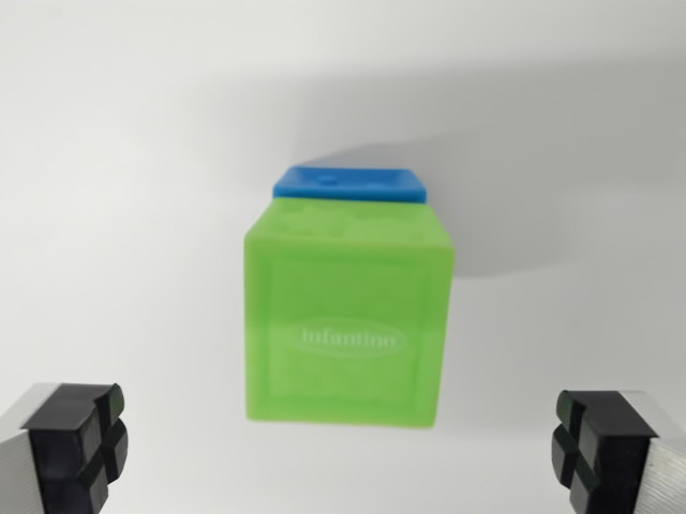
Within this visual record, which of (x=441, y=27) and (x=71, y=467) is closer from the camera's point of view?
(x=71, y=467)

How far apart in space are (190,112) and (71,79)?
0.050m

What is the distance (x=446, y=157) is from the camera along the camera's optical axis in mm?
234

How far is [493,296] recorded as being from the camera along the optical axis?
0.253m

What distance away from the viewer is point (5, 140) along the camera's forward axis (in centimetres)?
23.5

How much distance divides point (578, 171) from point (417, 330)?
0.441 ft

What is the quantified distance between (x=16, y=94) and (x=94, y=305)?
9.7 centimetres

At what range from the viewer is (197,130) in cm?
23.2

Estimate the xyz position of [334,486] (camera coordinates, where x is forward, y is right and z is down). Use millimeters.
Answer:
(285, -9, 119)

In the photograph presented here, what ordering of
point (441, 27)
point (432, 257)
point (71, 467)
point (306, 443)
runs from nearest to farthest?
1. point (71, 467)
2. point (432, 257)
3. point (441, 27)
4. point (306, 443)

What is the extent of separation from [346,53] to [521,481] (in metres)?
0.226

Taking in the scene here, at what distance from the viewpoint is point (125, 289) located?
0.834ft

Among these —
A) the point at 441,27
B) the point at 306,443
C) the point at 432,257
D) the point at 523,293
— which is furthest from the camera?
the point at 306,443

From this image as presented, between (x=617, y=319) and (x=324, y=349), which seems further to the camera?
(x=617, y=319)

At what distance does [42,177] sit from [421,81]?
169 millimetres

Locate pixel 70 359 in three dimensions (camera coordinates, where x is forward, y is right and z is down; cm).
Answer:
(26.5, -13.7, 4.9)

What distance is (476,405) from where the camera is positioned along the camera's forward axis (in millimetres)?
270

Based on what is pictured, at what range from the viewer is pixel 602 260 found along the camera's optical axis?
0.810ft

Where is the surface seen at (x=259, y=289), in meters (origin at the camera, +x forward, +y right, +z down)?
(0.141, -0.024, 0.008)

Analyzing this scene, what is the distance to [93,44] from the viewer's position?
22.3 centimetres

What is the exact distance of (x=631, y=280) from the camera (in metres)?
0.249

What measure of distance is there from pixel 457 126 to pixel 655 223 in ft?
0.324

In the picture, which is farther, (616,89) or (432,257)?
(616,89)
